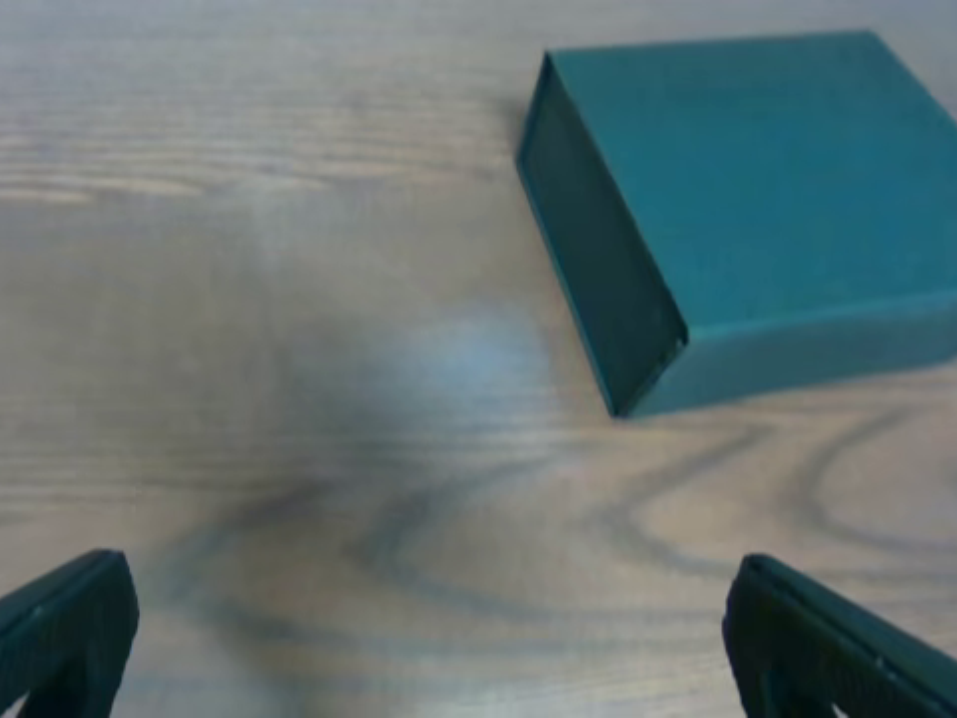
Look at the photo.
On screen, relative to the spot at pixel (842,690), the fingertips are higher.
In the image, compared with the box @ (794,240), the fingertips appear lower.
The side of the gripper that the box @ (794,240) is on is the right.
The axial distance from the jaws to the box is 20.5 cm.
